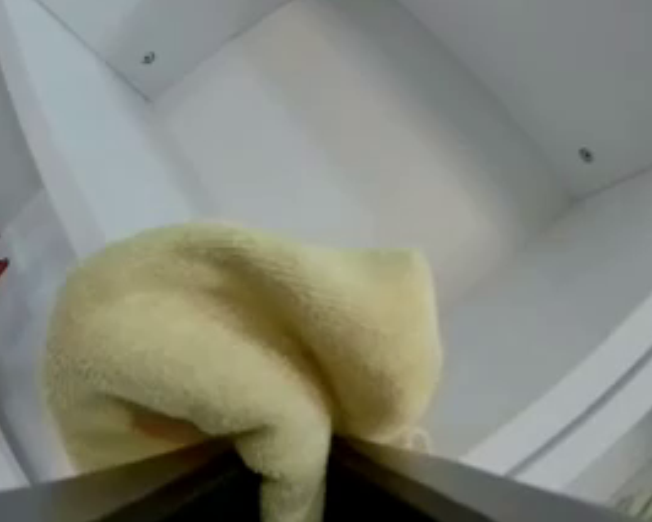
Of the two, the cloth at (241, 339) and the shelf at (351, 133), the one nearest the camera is the cloth.
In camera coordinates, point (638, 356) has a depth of 11 cm.
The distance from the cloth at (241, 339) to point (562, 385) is 11 cm.
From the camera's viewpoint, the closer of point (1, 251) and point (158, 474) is point (158, 474).
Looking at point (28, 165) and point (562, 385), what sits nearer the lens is point (562, 385).
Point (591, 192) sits 31 cm from the camera.
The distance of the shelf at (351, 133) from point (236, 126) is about 13 cm.
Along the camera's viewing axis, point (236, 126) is 38 cm out.
